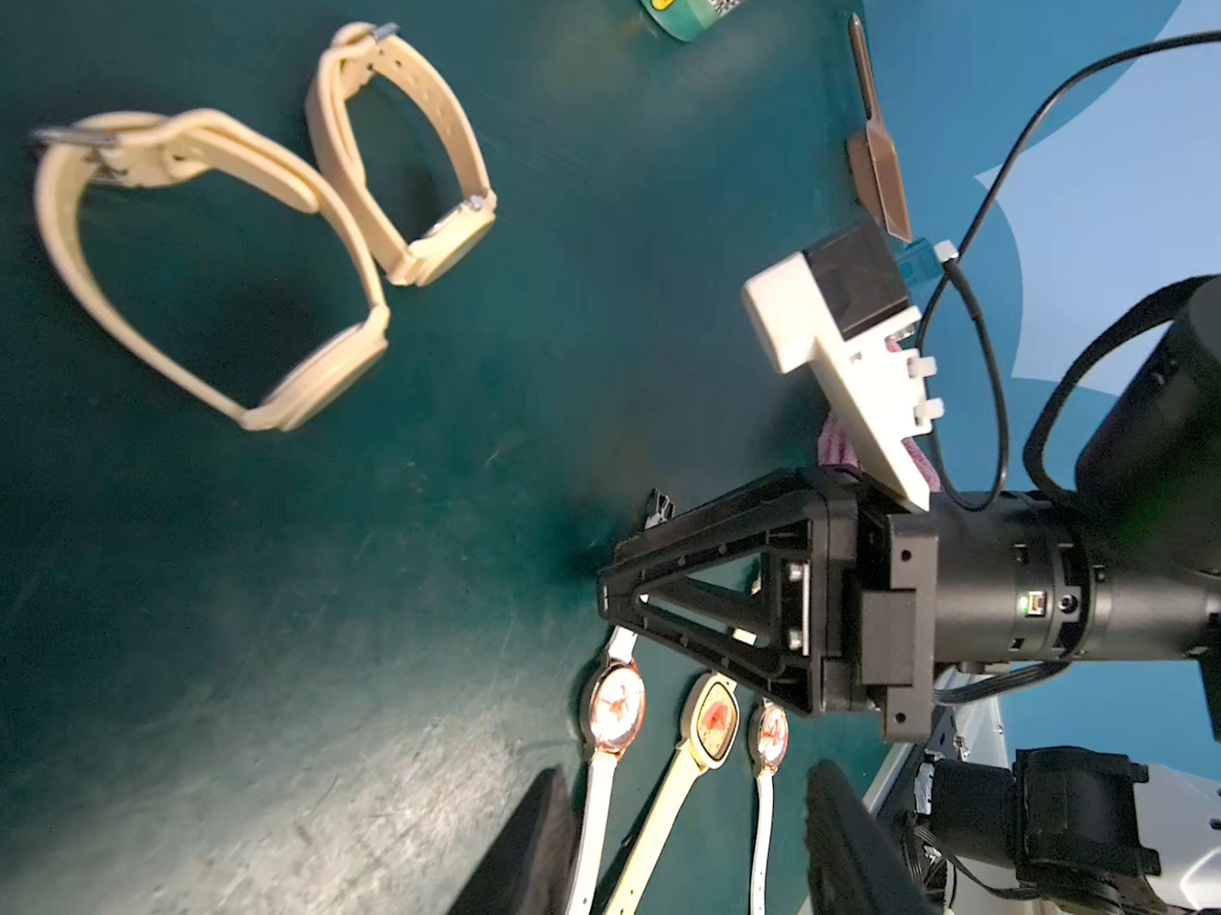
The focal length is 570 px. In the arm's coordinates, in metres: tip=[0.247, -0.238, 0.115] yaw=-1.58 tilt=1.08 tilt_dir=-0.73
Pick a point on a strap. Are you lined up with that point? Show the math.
Strap: at (363, 55)
Spot straight below the gripper: (393, 708)
Error right in the picture ≈ -0.039 m
Error up in the picture ≈ 0.166 m
Picture right, in the arm's axes = (cos(yaw), sin(yaw)) = (cos(-1.58), sin(-1.58)) = (-0.009, -1.000)
Picture up, in the arm's axes = (-sin(yaw), cos(yaw)) = (1.000, -0.009)
Move = error right × picture right + error up × picture up = -0.039 × (-0.009, -1.000) + 0.166 × (1.000, -0.009) = (0.166, 0.038) m
Goal = tip + move = (0.247, -0.238) + (0.166, 0.038) = (0.413, -0.200) m
Distance to move = √(0.166² + 0.038²) = 0.170 m
Lined up (within 0.02 m)? 0.170 ≥ 0.02, so no
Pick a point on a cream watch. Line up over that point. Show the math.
Cream watch: at (131, 150)
Spot straight below the gripper: (393, 708)
Error right in the picture ≈ -0.076 m
Error up in the picture ≈ 0.111 m
Picture right, in the arm's axes = (cos(yaw), sin(yaw)) = (cos(-1.58), sin(-1.58)) = (-0.009, -1.000)
Picture up, in the arm's axes = (-sin(yaw), cos(yaw)) = (1.000, -0.009)
Move = error right × picture right + error up × picture up = -0.076 × (-0.009, -1.000) + 0.111 × (1.000, -0.009) = (0.112, 0.075) m
Goal = tip + move = (0.247, -0.238) + (0.112, 0.075) = (0.359, -0.163) m
Distance to move = √(0.112² + 0.075²) = 0.135 m
Lined up before moving (within 0.02 m)? 0.135 ≥ 0.02, so no
